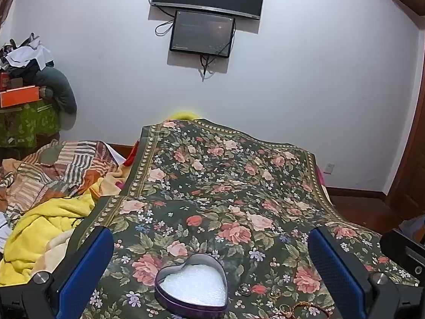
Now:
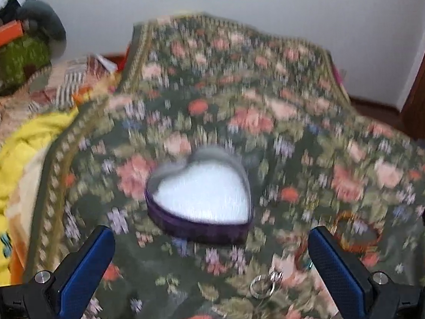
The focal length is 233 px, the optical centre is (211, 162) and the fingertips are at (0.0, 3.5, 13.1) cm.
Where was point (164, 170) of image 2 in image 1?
[167, 268]
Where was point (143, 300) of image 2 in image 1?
out of view
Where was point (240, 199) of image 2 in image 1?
[220, 293]
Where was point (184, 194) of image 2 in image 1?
[181, 286]
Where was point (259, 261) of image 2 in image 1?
out of view
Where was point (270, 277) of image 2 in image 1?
out of view
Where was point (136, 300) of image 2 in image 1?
out of view
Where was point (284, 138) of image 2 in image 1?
[257, 247]
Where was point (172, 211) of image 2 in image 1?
[172, 296]
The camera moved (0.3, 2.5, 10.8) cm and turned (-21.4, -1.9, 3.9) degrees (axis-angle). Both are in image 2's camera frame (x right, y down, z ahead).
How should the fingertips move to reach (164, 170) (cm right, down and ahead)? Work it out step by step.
Match in image 1: (167, 268)
Lens distortion: too large to triangulate
Depth: about 22.2 cm
Right of the camera = (x - centre x) * depth / focal length = (164 - 211) * 22.2 / 233 = -4.5 cm
Down from the camera = (y - centre y) * depth / focal length = (170 - 162) * 22.2 / 233 = 0.8 cm
Offset = (right, down, depth) - fingertips = (-4.5, 0.8, 22.2) - (0.0, 3.5, 13.1) = (-4.5, -2.7, 9.1) cm
Between the fingers? no
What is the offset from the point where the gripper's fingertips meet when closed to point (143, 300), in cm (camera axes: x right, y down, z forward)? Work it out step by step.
Match in image 1: out of view, so can't triangulate
Depth: about 15.2 cm
Right of the camera: about -5.3 cm
Down from the camera: about 10.7 cm
Offset = (right, down, depth) - fingertips = (-5.3, 10.7, 15.2) - (0.0, 3.5, 13.1) = (-5.3, 7.2, 2.1) cm
Between the fingers? no
